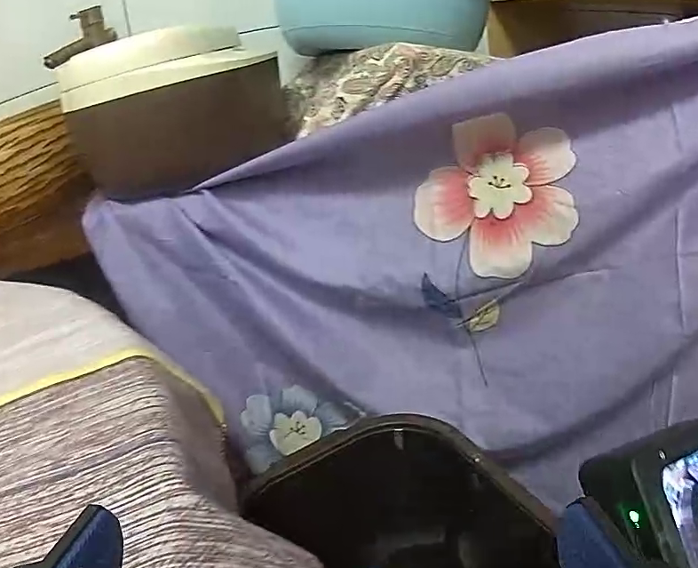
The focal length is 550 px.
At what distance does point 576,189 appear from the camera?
0.453 m

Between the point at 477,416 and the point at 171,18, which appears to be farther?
the point at 171,18

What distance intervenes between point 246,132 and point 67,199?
0.267 meters

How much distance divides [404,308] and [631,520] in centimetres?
39.4

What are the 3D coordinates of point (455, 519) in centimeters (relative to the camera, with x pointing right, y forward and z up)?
(9.6, 44.7, -20.7)

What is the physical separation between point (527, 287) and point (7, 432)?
0.443 metres

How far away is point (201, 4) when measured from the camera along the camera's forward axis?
894 mm

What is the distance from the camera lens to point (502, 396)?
1.779 ft

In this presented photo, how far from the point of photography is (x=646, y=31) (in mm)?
363

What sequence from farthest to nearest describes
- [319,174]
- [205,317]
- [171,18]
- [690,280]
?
[171,18], [205,317], [319,174], [690,280]

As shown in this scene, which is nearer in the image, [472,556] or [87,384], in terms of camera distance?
[87,384]

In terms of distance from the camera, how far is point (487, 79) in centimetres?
42.7

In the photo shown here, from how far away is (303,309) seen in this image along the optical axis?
577 mm

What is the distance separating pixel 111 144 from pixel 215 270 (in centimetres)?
18.1

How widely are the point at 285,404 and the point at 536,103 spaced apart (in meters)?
0.432

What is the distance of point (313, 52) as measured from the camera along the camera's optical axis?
2.391 ft

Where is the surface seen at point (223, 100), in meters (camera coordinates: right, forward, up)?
(-0.130, 0.544, 0.196)

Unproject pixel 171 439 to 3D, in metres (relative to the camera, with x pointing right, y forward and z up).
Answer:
(-0.080, 0.230, -0.069)

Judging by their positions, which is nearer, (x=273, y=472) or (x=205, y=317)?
(x=273, y=472)

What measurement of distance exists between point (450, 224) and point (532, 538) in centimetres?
29.5

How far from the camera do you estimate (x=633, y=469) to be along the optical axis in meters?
0.160

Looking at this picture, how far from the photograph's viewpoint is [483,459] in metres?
0.393

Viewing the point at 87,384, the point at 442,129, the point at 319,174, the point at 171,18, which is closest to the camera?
the point at 87,384
